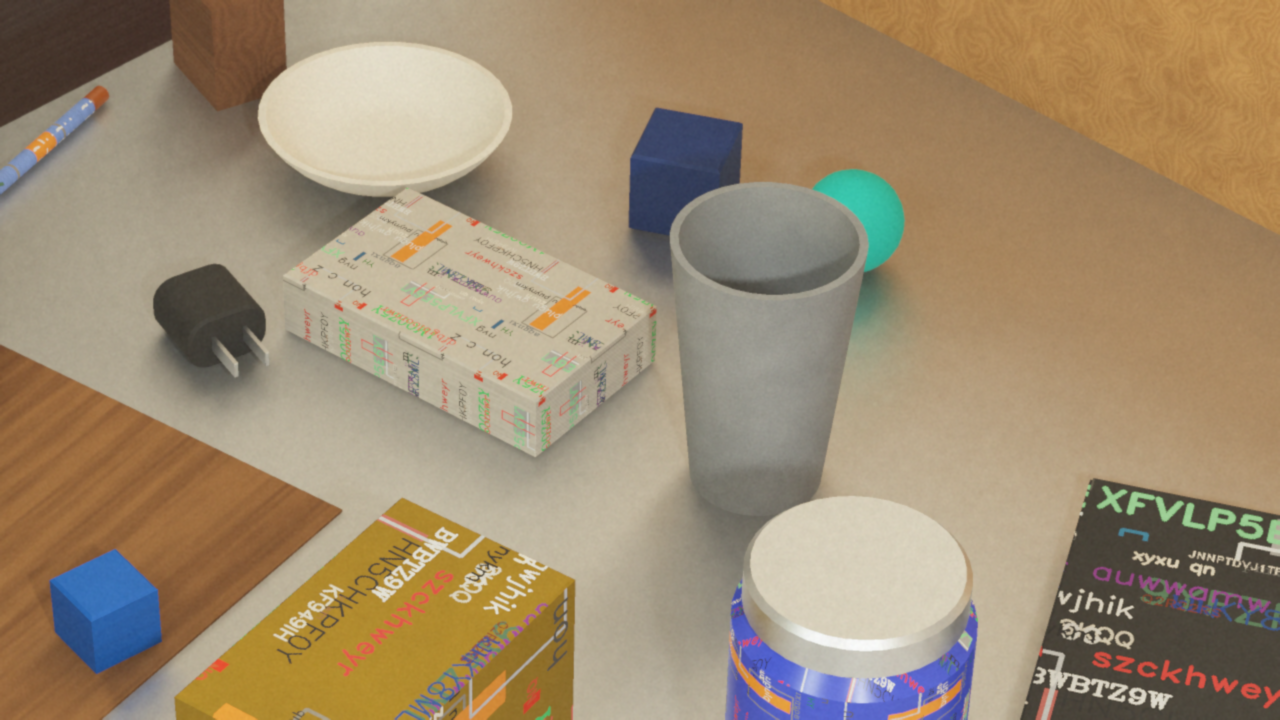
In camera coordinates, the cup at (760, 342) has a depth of 1.20 metres.
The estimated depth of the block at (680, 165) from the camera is 1.36 metres.
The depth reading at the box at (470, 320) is 1.30 metres.
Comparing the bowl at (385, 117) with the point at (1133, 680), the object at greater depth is the bowl at (385, 117).
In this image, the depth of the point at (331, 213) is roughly 1.39 metres.
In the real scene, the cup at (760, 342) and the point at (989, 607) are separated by 0.12 metres, point to point.
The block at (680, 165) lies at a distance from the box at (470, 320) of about 0.12 metres.
